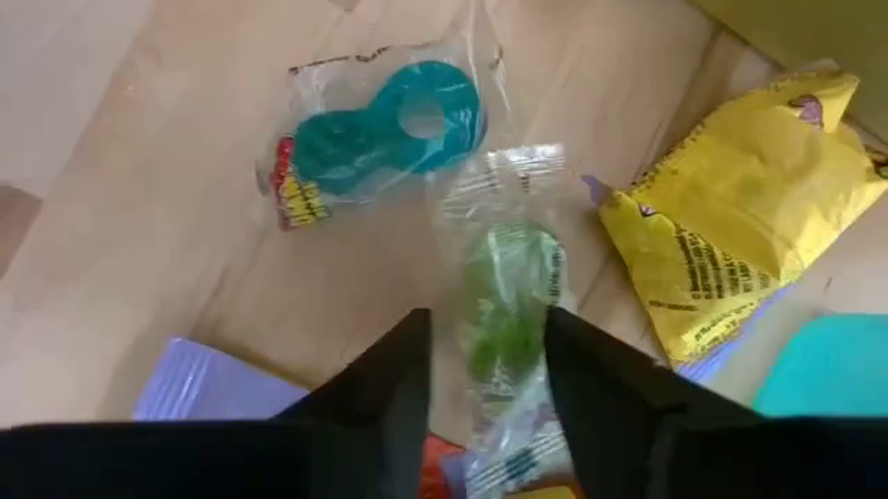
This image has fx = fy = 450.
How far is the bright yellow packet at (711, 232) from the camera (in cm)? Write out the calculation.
Physical size ~ 5.9 cm
Endpoints: (636, 292), (847, 126)
Apparent size = sqrt((847 - 636)**2 + (292 - 126)**2) = 268 px
Depth = focal length * physical size / apparent size = 450 * 5.9 / 268 = 9.9 cm
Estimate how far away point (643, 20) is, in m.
0.11
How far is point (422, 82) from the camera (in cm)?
10.2
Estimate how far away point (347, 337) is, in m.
0.11
